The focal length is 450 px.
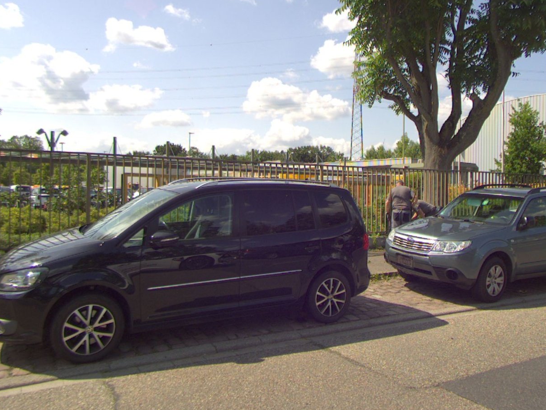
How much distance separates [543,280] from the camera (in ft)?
24.9

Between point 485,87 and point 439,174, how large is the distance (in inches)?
104

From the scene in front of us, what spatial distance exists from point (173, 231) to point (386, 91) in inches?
457

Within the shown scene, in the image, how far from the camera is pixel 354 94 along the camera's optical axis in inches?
604

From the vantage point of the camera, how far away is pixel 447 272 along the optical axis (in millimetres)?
6400

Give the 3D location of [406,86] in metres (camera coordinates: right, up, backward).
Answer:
(3.91, 3.31, -12.81)

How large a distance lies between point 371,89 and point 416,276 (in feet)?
29.1

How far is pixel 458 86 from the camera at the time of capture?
44.4 ft

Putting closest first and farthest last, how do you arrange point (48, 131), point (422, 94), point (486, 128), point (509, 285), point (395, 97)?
1. point (509, 285)
2. point (422, 94)
3. point (395, 97)
4. point (48, 131)
5. point (486, 128)

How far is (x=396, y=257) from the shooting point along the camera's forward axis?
6943mm

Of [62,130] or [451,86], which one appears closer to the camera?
[451,86]

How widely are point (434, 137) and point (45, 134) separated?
48.1 ft

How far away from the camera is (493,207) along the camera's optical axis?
8275 millimetres

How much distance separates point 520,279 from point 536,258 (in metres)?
0.67

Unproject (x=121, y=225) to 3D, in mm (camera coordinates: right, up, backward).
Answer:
(-1433, -181, -4257)

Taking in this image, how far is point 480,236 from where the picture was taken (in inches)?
255

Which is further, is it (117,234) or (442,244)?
(442,244)

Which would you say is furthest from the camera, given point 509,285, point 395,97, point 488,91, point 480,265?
point 395,97

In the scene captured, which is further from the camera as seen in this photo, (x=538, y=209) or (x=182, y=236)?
(x=538, y=209)

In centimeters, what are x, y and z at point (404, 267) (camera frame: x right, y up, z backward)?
(226, -102, -766)

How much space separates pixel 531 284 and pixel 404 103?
8.79 meters

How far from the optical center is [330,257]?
220 inches

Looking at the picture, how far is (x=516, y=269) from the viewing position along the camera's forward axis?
23.2 ft
